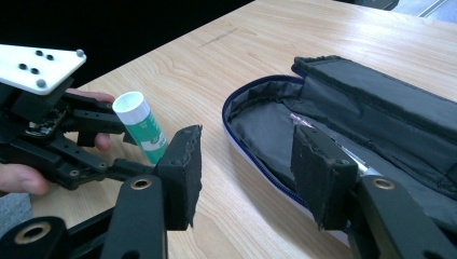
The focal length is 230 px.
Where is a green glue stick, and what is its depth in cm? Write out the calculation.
Location: (130, 107)
Opposite edges: (131, 134), (153, 119)
Span in the image = √((153 − 131)² + (134 − 119)²) = 27 px
Real span ≈ 2.2 cm
Distance from the camera = focal length × real span / span in the image = 230 × 2.2 / 27 = 18.7 cm
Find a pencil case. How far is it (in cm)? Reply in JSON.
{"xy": [387, 120], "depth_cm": 20.4}
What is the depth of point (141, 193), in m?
0.065
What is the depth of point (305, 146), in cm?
8.8
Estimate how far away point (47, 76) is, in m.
0.167
